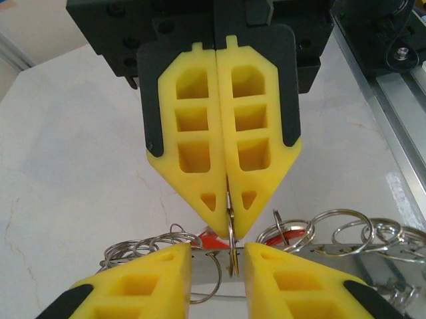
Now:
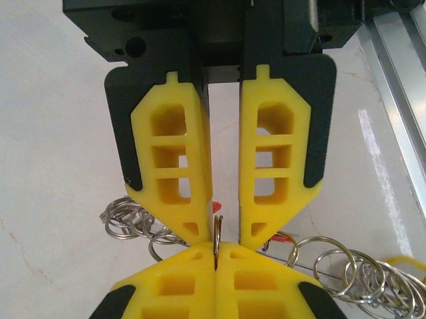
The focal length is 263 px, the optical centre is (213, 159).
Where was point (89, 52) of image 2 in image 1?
[125, 109]
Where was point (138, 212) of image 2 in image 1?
[146, 248]
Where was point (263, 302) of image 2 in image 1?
on the gripper
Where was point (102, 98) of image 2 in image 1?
[130, 147]
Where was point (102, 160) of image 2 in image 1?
[122, 202]
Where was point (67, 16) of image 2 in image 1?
moved
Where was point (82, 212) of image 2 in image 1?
[97, 250]
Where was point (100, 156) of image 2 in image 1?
[121, 198]
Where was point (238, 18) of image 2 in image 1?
moved
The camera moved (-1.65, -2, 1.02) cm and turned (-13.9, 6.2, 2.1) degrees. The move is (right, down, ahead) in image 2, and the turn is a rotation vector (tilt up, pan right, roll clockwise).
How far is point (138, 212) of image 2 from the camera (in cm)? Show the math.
Same point in image 1: (146, 248)
Lens distortion: small
Without the rotation = (146, 248) rotated by (13.9, -6.2, -2.1) degrees = (121, 186)
Parallax in y = 186 - 212 = -26 px
Pixels from centre = 186 - 159 = 27 px
Depth = (focal length * move down - pixels from centre * move ahead) / parallax = (263 * (-2) - 27 * 1.02) / (-26) = (-526 - 27.54) / (-26) = -553.54 / (-26) = 21.3 cm
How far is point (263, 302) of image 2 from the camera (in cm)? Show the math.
Same point in image 1: it moves with the camera, so can't triangulate
Depth by eye ~ 5.8 cm
